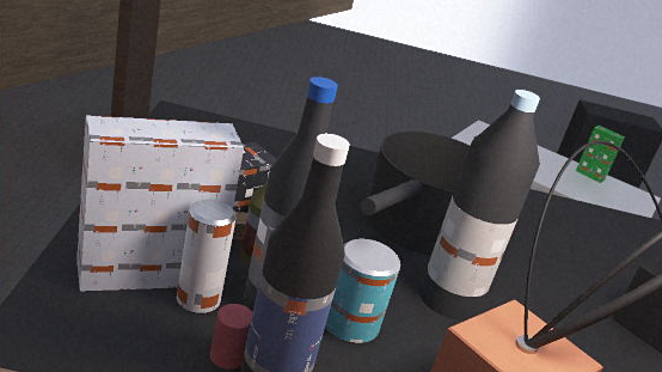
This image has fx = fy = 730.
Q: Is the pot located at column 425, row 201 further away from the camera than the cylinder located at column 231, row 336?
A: Yes
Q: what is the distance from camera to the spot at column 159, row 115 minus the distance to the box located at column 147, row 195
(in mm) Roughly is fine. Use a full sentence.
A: The front-to-back separation from the box located at column 147, row 195 back to the spot at column 159, row 115 is 492 millimeters.
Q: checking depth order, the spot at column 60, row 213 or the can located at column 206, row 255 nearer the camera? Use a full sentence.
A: For the spot at column 60, row 213 versus the can located at column 206, row 255, closer to the camera is the can located at column 206, row 255.
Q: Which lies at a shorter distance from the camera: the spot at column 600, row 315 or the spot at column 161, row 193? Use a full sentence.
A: Looking at the spot at column 600, row 315 and the spot at column 161, row 193, the camera sits closer to the spot at column 600, row 315.
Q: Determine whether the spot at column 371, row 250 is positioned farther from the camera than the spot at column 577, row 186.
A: No
